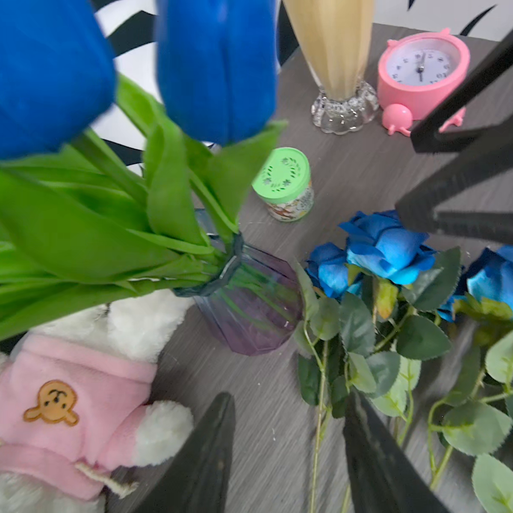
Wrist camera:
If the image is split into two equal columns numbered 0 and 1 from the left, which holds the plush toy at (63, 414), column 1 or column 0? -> column 0
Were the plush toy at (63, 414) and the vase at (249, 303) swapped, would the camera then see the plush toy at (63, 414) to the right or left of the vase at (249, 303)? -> right
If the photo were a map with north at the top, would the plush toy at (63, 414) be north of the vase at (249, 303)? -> no
